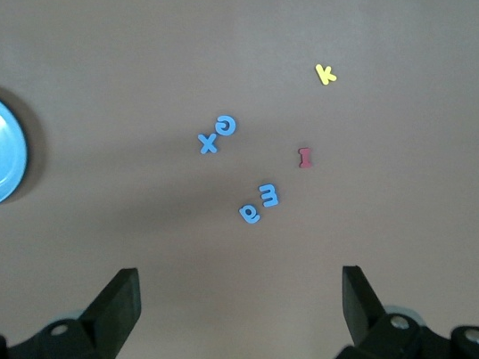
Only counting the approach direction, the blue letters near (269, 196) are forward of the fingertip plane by 40.0cm.
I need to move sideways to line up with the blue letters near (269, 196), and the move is 2.4cm to the right.
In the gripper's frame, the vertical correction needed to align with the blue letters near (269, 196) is 6.9cm down.
